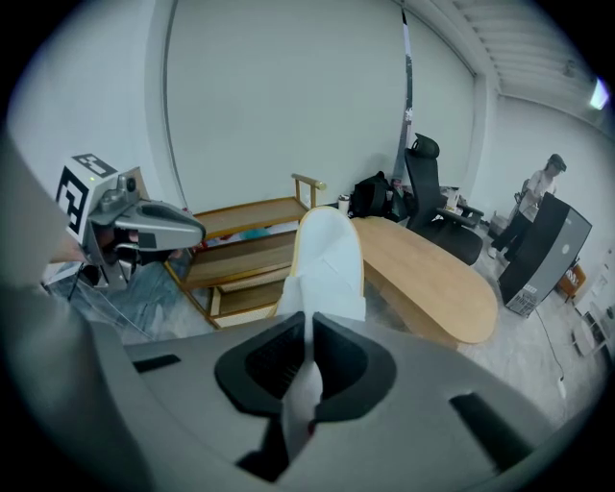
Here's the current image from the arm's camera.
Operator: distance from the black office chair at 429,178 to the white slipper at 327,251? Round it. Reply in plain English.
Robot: 129 centimetres or so.
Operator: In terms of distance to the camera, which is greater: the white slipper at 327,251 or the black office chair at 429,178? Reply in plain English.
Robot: The black office chair lies farther out.
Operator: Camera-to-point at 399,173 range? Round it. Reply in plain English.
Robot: I'd estimate 121 centimetres.
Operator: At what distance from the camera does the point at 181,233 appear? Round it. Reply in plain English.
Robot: 13 centimetres from the camera.
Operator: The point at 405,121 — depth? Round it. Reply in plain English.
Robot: Around 94 centimetres.
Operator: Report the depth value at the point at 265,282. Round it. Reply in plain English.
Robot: 107 centimetres, roughly.
